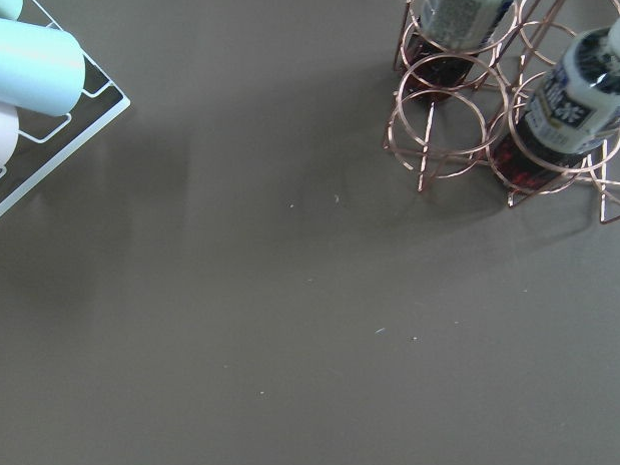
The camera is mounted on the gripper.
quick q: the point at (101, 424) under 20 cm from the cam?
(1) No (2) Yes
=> 1
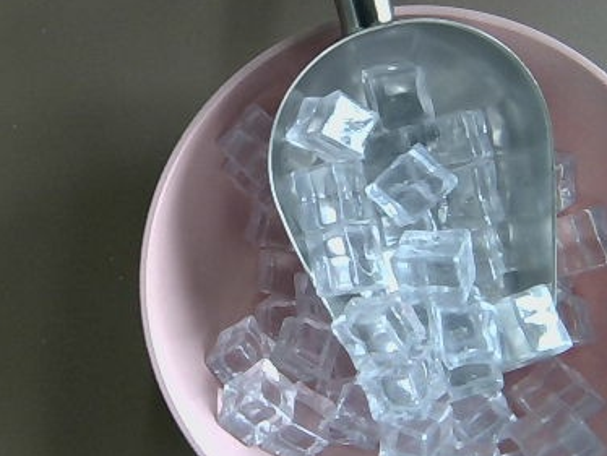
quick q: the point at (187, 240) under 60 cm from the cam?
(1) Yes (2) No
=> 1
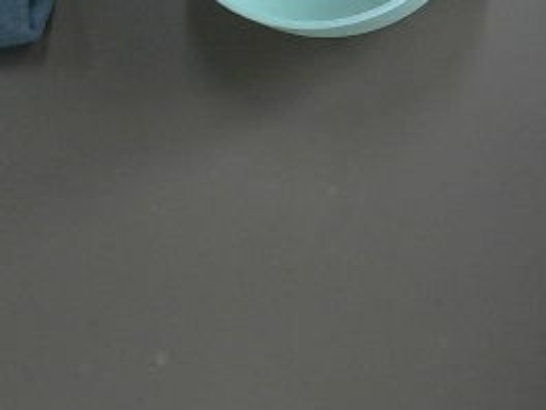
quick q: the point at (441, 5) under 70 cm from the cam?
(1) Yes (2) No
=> 1
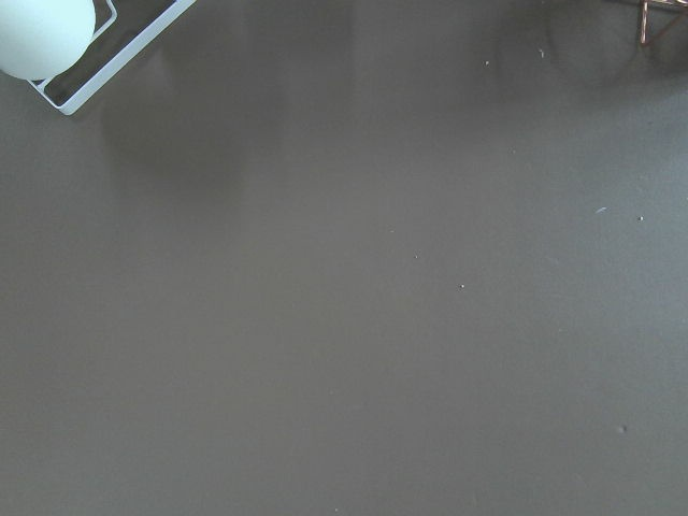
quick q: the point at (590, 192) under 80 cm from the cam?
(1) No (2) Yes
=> 2
